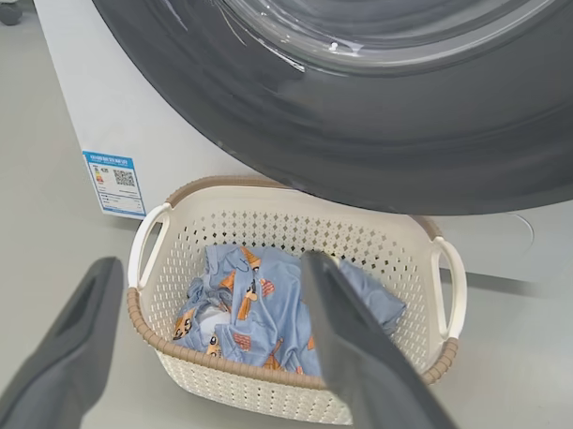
For this image, determine the depth of the washing machine door at (184, 70). (Unit: metres) Leave out the unit. 0.406
Give the 3D distance separating point (231, 301) and the washing machine door at (184, 70). (Unit: metres) Leave out the unit. 0.239
need distance point (430, 179) to point (264, 180)
(Unit: metres) Leave out the unit. 0.179
From the camera's point of view, how much farther is point (231, 301) than point (345, 301) in metres? Leave out the unit. 0.396
